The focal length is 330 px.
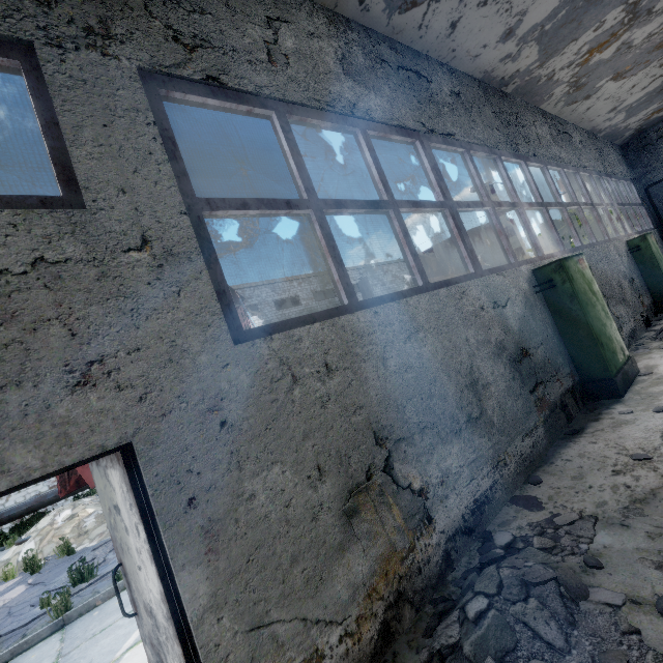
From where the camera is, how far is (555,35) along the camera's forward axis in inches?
273

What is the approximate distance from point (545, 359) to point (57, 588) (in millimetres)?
10173

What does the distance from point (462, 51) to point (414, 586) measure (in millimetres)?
8580

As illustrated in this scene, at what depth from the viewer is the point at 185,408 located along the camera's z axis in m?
2.24

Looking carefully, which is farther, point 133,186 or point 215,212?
point 215,212

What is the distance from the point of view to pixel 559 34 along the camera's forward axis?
6.95 metres

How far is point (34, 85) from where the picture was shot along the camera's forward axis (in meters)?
2.33

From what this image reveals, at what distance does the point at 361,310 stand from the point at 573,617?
280 cm

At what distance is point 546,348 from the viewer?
546 centimetres

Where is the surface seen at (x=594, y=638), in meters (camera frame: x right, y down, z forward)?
(1.65, 1.93, 2.08)

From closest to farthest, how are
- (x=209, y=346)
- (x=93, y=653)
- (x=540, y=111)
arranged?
(x=209, y=346) < (x=93, y=653) < (x=540, y=111)

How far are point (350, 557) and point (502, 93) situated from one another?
1011 cm

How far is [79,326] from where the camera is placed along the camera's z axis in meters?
2.04

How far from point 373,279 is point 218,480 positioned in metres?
37.4

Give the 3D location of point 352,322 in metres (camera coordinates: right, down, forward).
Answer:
(0.21, -0.09, 3.28)

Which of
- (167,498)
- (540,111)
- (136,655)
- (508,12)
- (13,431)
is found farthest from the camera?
(540,111)

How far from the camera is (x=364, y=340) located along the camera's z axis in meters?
3.30

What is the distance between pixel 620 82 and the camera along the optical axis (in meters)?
9.83

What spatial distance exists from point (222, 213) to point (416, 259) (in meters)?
2.45

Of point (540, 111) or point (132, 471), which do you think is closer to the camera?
point (132, 471)

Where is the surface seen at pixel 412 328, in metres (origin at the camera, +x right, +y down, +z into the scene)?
(0.92, -0.03, 3.76)

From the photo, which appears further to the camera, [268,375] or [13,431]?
[268,375]

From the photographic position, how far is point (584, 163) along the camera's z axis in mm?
10703
